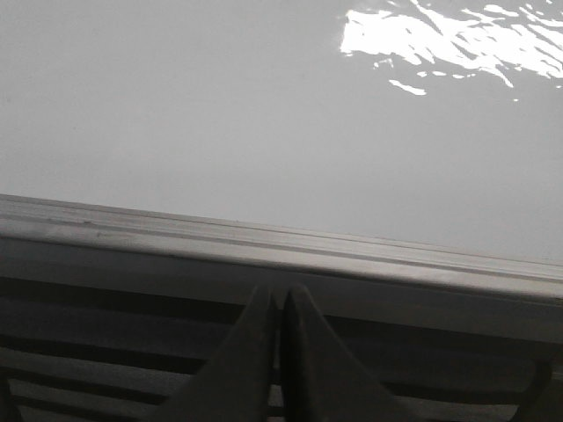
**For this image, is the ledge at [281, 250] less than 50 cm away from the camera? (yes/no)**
Yes.

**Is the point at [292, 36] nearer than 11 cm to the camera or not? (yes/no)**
No.

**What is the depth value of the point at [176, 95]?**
20.4 cm.

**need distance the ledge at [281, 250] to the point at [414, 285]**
6.1 cm.

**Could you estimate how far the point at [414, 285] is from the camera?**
19.5 cm.

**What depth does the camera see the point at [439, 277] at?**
19.6 cm.

